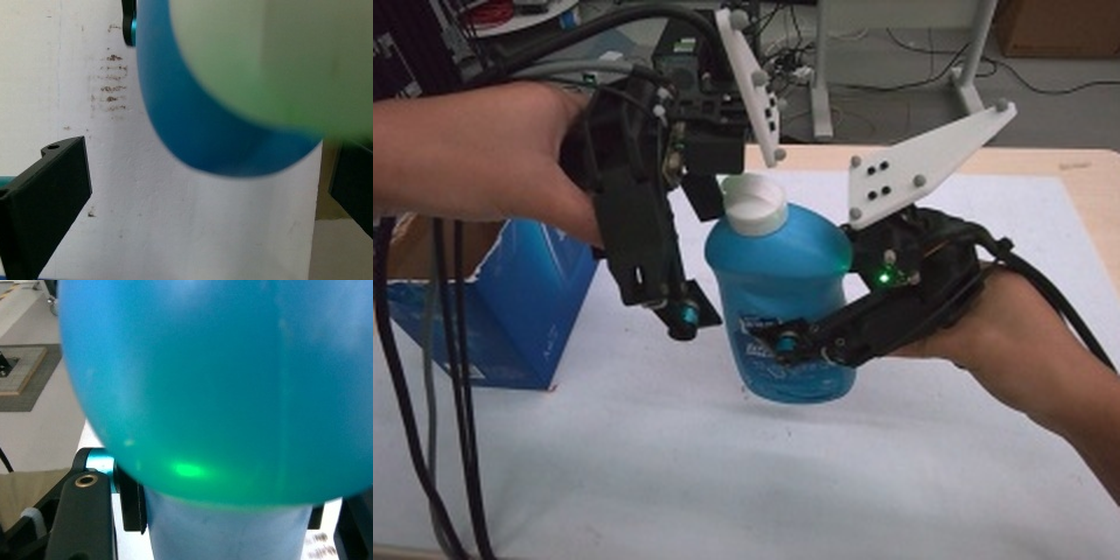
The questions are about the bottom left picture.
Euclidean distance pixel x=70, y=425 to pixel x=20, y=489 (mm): 903
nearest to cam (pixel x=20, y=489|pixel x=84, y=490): pixel x=84, y=490
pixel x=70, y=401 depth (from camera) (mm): 1341
